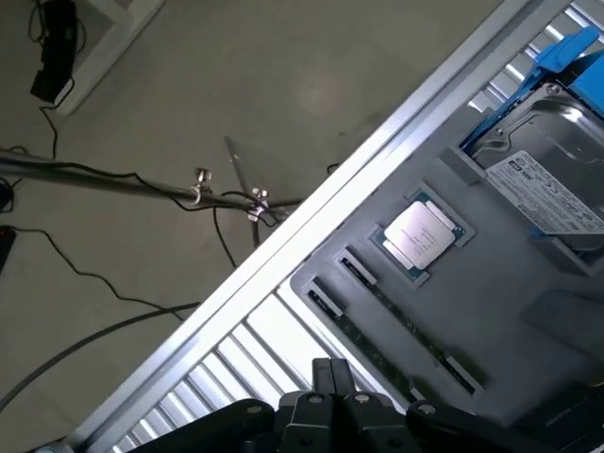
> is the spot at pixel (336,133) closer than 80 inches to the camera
Yep.
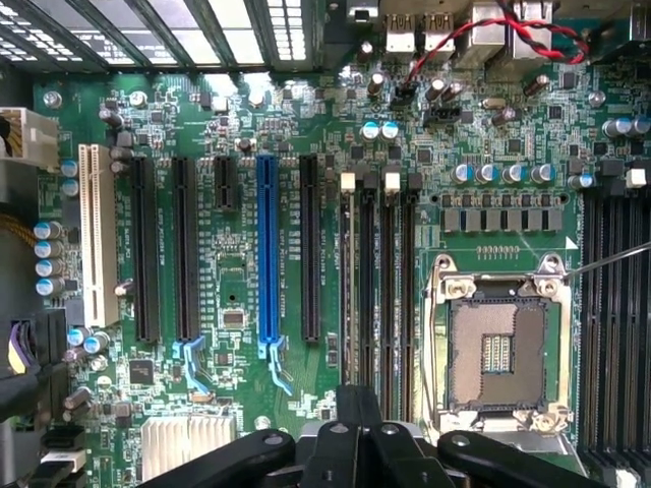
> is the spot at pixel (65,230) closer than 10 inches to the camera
Yep.
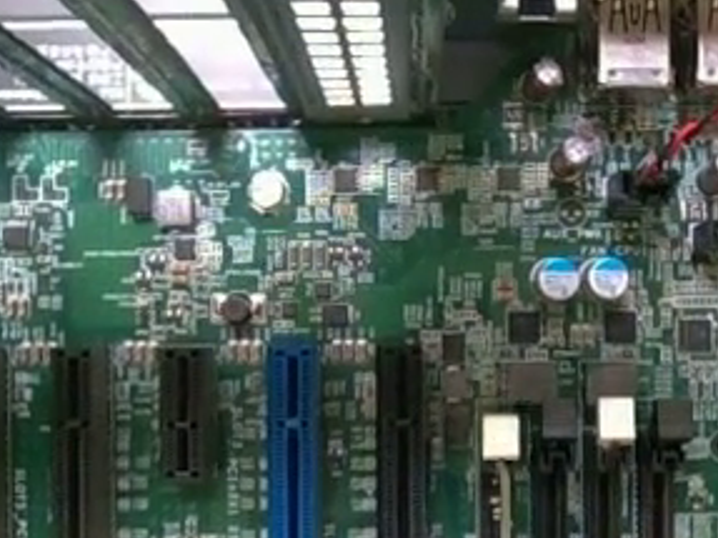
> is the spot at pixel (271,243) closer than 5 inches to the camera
Nope.
